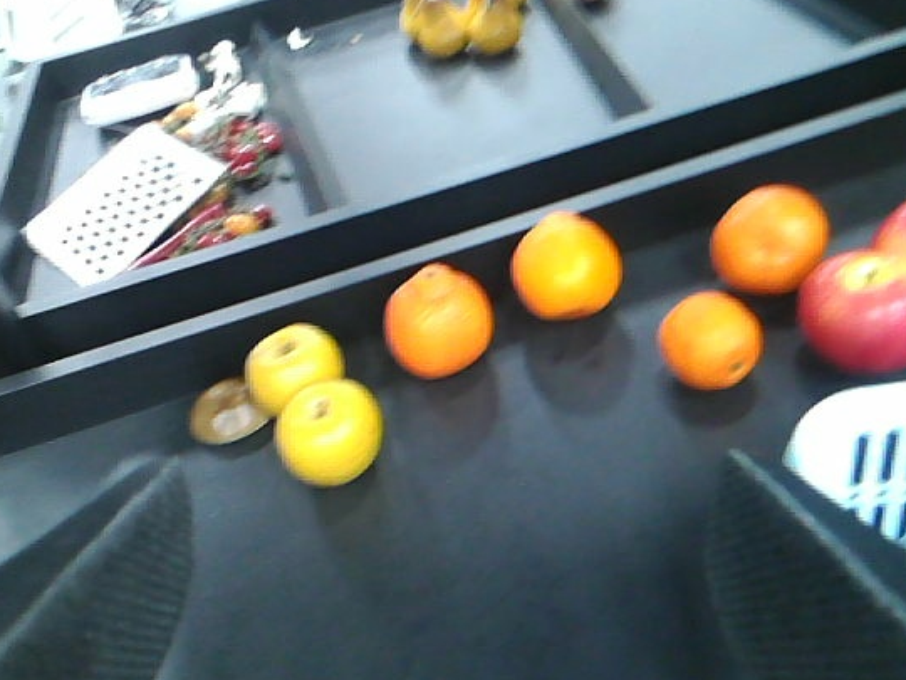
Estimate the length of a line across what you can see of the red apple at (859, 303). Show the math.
Real span ≈ 9.8 cm
Edge pixels: (832, 258), (899, 370)
Span in the image = √((899 - 832)² + (370 - 258)²) = 131 px
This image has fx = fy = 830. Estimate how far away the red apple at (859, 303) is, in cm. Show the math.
Depth = focal length × real span / span in the image = 830 × 9.8 / 131 = 62.1 cm
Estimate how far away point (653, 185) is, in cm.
79.9
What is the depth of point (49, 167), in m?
1.21
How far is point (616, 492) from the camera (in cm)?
63.0
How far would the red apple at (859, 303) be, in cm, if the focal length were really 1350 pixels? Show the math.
Depth = focal length × real span / span in the image = 1350 × 9.8 / 131 = 101.0 cm
